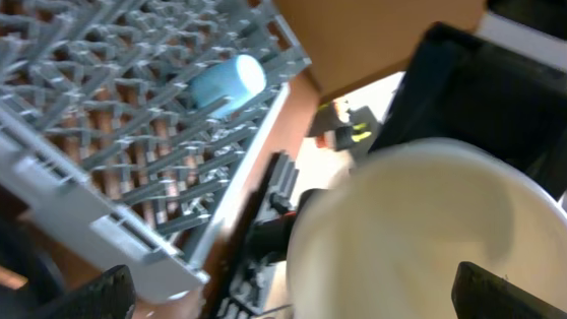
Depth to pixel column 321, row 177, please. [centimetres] 243.0
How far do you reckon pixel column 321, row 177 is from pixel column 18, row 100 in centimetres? 218.7
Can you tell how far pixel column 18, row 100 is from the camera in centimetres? 31.6
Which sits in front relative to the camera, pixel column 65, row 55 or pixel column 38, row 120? pixel column 38, row 120
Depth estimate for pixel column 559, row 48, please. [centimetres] 13.8
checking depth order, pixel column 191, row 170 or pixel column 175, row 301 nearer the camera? pixel column 175, row 301
